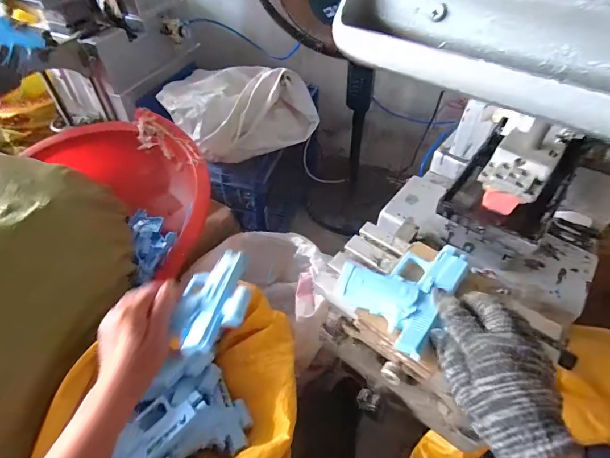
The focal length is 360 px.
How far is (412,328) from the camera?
0.35 meters

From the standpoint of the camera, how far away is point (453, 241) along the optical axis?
0.55m

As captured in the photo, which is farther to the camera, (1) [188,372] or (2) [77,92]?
(2) [77,92]

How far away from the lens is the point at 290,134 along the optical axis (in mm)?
1188

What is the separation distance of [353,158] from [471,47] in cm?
133.3

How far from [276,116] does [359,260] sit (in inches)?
33.14

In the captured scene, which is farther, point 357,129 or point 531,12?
point 357,129

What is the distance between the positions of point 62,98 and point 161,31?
0.43 metres

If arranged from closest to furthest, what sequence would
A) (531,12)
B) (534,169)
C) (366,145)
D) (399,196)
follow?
(531,12) < (534,169) < (399,196) < (366,145)

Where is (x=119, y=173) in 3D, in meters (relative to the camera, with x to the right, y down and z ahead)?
(-0.542, -0.162, 1.024)

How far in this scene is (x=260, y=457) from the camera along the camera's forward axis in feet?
1.43

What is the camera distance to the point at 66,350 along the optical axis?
1.568ft

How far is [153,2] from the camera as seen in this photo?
121.0 cm

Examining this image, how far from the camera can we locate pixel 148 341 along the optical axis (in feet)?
1.12

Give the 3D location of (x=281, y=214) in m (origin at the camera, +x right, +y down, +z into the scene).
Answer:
(-0.089, -0.057, 1.347)

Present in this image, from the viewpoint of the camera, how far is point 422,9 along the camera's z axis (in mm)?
187

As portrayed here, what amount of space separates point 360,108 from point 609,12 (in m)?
1.22

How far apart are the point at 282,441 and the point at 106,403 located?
0.747ft

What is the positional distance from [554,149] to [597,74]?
1.017ft

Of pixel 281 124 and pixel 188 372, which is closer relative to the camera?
pixel 188 372

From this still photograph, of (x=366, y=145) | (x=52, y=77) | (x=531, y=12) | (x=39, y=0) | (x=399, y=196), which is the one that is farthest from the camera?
(x=366, y=145)

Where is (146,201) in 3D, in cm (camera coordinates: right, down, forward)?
(-47.0, -8.3, 104.3)

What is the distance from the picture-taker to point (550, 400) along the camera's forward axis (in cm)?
27.2
